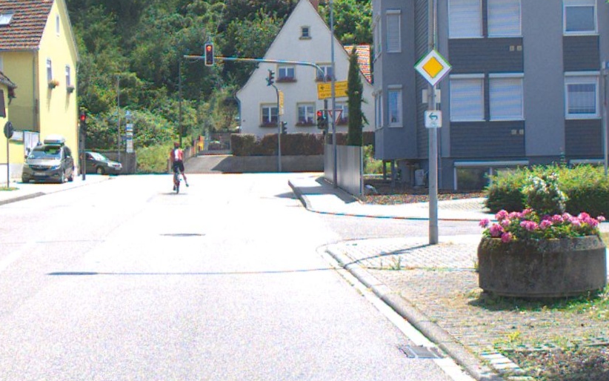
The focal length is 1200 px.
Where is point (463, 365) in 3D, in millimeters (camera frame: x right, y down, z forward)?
(1116, 1170, 8576)

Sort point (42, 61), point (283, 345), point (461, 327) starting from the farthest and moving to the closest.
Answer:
point (42, 61) → point (461, 327) → point (283, 345)

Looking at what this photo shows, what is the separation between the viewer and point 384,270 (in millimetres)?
15051

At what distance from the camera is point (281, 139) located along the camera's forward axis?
7886 cm

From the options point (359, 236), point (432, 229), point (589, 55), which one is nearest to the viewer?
point (359, 236)

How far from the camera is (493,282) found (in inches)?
451

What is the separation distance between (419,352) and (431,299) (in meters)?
2.60

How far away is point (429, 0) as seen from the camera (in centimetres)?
4002

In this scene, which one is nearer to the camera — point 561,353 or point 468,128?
point 561,353

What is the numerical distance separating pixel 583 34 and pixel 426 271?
27.4 m

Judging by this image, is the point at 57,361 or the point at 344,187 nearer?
the point at 57,361

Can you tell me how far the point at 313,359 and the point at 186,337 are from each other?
140 centimetres

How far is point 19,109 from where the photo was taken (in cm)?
5824

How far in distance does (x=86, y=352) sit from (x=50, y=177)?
44253 mm

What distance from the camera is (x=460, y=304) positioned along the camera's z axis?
37.3ft

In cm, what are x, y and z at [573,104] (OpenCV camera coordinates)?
(889, -273, 4021)

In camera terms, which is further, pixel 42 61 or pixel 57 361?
pixel 42 61

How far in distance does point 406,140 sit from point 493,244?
109 ft

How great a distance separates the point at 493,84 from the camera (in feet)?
132

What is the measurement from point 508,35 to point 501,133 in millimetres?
3111

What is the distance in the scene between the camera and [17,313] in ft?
36.9

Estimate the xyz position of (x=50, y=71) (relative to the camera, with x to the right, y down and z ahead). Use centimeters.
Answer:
(-1306, -584, 6074)

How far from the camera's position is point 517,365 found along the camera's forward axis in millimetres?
8315
